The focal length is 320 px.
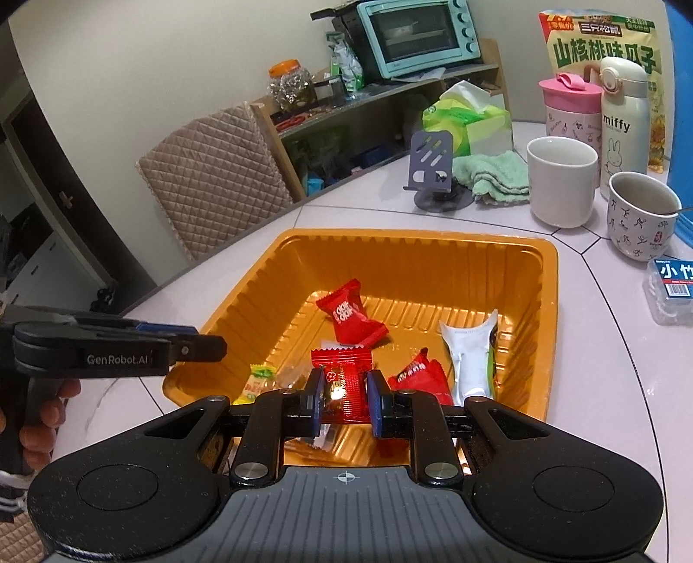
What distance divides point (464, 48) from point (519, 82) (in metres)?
0.241

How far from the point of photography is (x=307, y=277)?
0.352 m

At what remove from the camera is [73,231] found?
2.174 meters

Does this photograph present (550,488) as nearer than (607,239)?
Yes

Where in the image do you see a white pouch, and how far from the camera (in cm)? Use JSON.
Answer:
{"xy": [468, 351], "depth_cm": 22.0}

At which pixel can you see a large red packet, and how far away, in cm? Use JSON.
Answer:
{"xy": [349, 314], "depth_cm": 27.8}

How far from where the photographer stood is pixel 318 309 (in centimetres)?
33.9

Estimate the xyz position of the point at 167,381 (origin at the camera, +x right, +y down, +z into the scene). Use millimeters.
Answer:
(-149, 69, 237)

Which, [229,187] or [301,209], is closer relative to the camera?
[301,209]

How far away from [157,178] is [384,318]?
0.978 m

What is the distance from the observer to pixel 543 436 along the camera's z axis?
0.062 metres

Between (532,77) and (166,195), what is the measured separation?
134.7 centimetres

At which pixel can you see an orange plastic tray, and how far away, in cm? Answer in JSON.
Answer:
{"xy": [550, 303], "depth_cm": 17.5}

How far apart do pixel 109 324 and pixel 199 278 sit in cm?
31.3

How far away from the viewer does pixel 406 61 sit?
0.867m

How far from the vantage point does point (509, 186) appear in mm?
351

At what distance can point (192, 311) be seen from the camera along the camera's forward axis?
1.406 ft

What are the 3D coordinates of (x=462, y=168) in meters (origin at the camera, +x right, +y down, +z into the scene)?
(0.162, -0.182, 0.405)

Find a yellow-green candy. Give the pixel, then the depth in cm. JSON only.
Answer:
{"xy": [258, 381], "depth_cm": 27.9}

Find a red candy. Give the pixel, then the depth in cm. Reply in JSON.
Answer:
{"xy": [344, 381], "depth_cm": 13.5}

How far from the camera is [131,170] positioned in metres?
1.009

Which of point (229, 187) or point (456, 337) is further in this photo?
point (229, 187)
